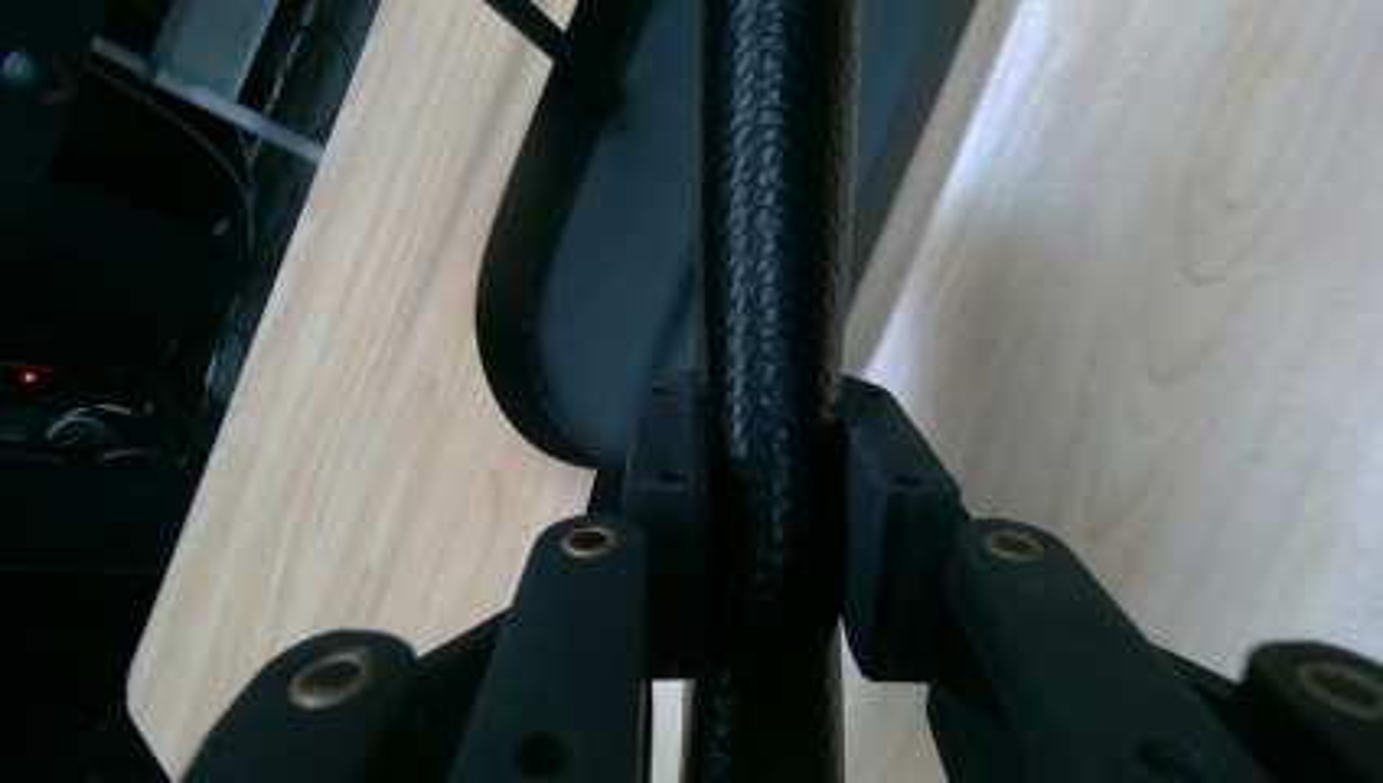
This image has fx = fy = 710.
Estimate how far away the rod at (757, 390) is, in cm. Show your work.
True size ≈ 1.7 cm
Opposite edges: (702, 390), (836, 392)
Size in the image = sqrt((836 - 702)^2 + (392 - 390)^2) = 134 px
Distance = focal length * true size / size in the image = 710 * 1.7 / 134 = 9.0 cm
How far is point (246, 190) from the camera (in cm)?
153.1
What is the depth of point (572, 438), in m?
0.29
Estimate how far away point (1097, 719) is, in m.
0.05
